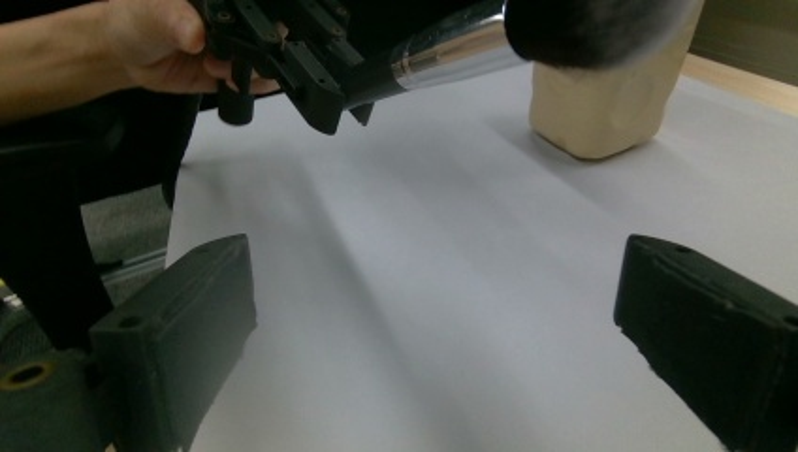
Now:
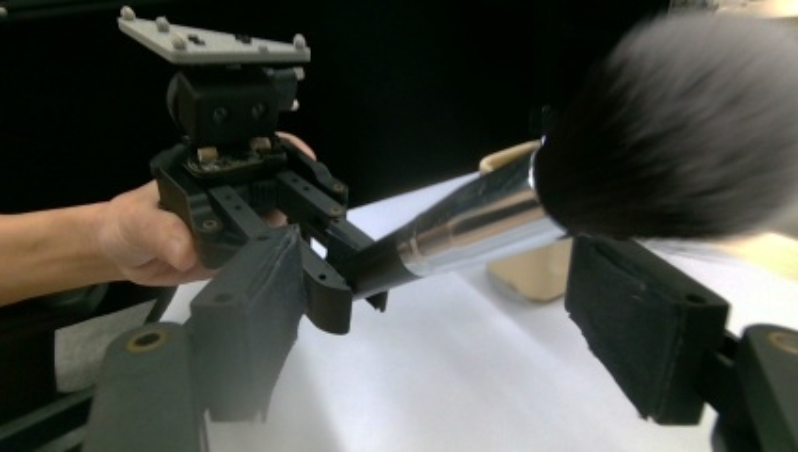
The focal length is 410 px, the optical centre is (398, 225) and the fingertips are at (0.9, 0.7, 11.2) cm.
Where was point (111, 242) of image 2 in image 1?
[120, 32]
